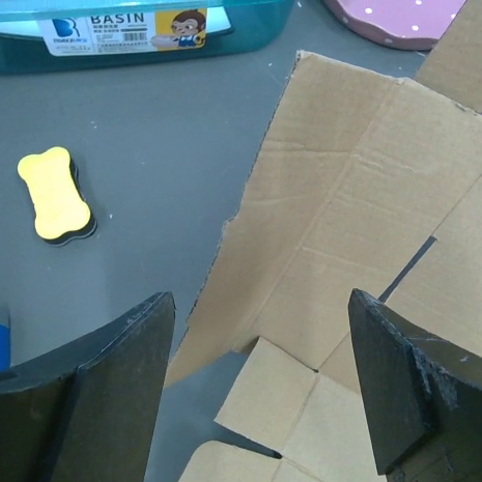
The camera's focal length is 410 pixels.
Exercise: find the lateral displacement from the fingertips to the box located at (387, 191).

5.9 cm right

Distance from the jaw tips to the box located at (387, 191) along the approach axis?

6.0 cm

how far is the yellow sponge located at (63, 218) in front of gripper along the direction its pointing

11.8 cm

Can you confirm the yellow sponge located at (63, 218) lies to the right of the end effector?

No

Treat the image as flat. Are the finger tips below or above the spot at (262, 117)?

Below

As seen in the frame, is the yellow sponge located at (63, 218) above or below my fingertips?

Above

